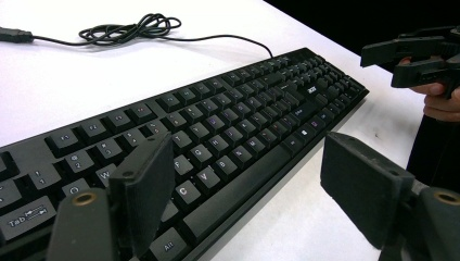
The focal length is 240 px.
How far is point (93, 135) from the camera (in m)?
0.164
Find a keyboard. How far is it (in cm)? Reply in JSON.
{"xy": [247, 117], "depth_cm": 23.4}
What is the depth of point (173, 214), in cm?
14.4
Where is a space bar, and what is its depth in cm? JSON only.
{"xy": [199, 224], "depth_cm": 14.7}
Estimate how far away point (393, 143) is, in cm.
30.9
